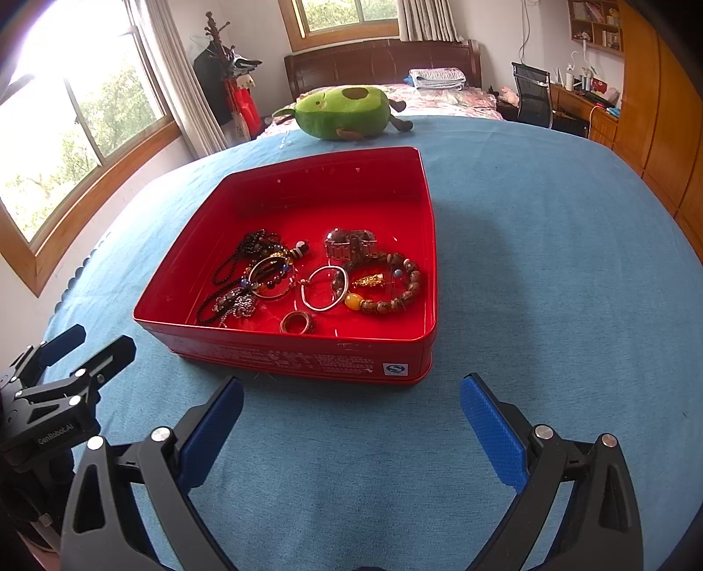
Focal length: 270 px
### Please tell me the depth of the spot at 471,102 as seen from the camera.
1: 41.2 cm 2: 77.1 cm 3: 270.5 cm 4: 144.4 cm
4

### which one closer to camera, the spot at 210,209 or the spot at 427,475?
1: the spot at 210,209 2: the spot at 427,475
2

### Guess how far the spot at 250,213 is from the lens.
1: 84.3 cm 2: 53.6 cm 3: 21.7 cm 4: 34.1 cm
4

